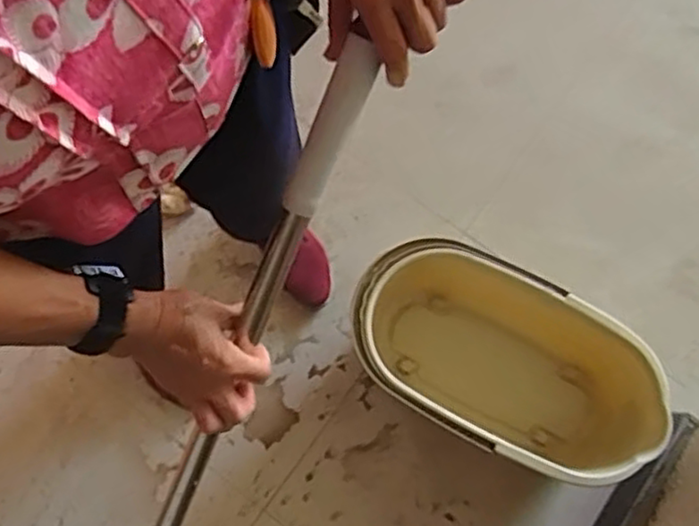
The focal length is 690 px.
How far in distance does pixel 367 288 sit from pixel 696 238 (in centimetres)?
66.8

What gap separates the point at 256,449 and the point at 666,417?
66.9 cm

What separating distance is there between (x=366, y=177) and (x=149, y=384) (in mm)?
549

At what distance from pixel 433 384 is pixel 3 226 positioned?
0.868 meters

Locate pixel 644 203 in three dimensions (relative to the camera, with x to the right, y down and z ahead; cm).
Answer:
(56.6, -11.4, 132.1)

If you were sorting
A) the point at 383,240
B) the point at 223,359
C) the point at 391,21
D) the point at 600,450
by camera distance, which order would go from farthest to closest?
1. the point at 383,240
2. the point at 600,450
3. the point at 223,359
4. the point at 391,21

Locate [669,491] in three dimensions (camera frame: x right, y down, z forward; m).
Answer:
(0.471, 0.336, 1.012)

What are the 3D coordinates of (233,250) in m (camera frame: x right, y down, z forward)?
(-0.214, -0.024, 1.284)

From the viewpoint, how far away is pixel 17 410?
4.063 feet

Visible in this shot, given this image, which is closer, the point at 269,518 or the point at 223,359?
the point at 223,359

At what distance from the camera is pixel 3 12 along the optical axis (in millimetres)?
243

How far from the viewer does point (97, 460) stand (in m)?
1.201

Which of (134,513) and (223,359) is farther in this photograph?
(134,513)

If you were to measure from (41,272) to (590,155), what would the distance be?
1.157 metres

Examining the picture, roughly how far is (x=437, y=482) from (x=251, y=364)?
71.1 cm

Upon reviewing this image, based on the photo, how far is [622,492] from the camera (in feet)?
3.757

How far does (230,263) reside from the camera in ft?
4.217

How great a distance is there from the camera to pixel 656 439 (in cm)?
104.5

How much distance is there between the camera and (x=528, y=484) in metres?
1.165

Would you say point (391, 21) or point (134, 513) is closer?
point (391, 21)

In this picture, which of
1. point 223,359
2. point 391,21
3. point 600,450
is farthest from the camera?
point 600,450

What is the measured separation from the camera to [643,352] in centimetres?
102.0

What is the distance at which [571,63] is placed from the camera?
4.817ft
